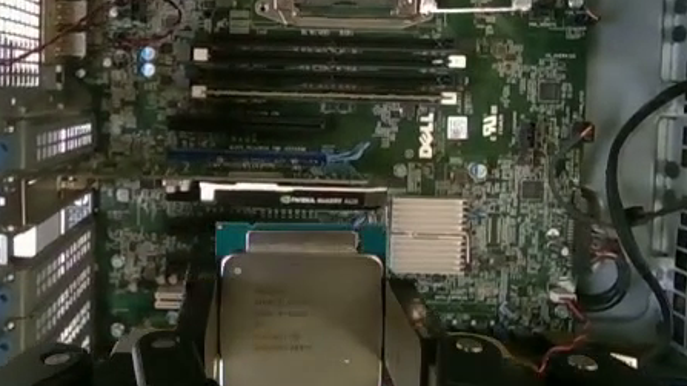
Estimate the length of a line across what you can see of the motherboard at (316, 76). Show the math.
Physical size: about 30.3 cm
Opposite edges: (62, 76), (584, 76)
Size in pixels = 584 - 62 = 522 px
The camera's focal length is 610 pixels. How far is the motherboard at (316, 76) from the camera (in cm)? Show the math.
Depth = focal length * physical size / size in pixels = 610 * 30.3 / 522 = 35.4 cm
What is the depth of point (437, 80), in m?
0.349
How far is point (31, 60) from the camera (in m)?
0.305
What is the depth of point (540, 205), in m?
0.359
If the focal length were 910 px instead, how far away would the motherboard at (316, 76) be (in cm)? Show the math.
Depth = focal length * physical size / size in pixels = 910 * 30.3 / 522 = 52.8 cm
